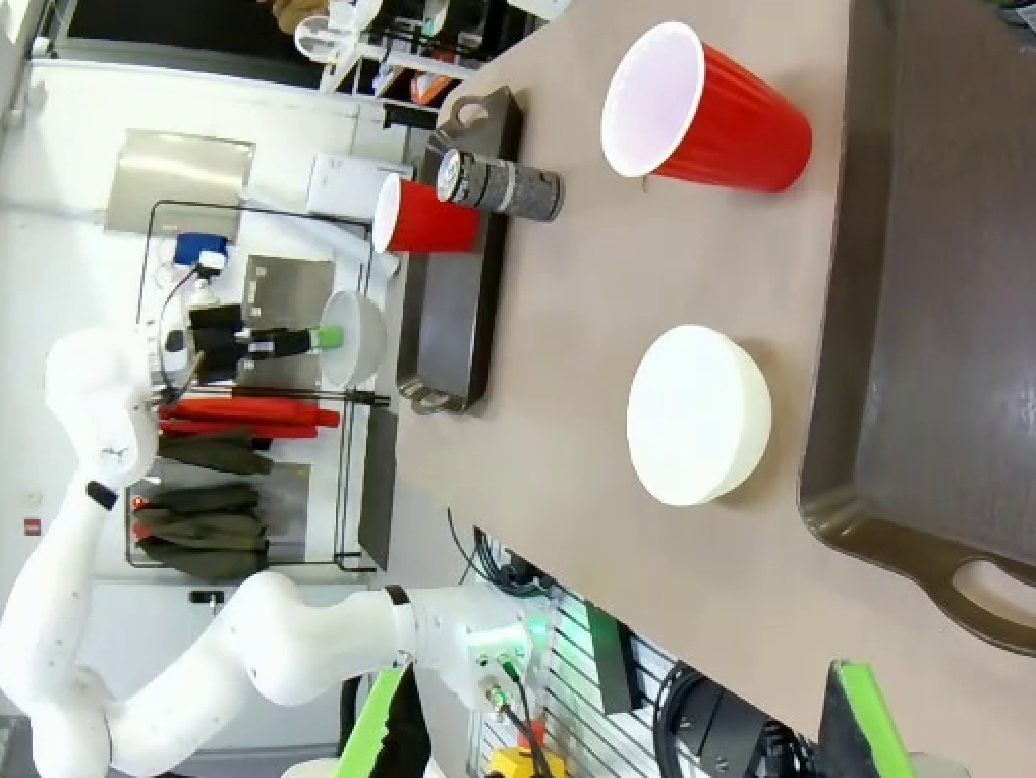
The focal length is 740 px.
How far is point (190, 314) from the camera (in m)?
0.700
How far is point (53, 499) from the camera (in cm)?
374.8
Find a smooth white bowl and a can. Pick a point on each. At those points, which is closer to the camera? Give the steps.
Smooth white bowl: at (701, 394), depth: about 44.3 cm
Can: at (473, 180), depth: about 63.0 cm
Comparison: 44.3 < 63.0
Answer: smooth white bowl
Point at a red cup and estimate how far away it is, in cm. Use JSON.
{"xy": [672, 76], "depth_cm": 41.7}
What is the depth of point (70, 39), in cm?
358.1
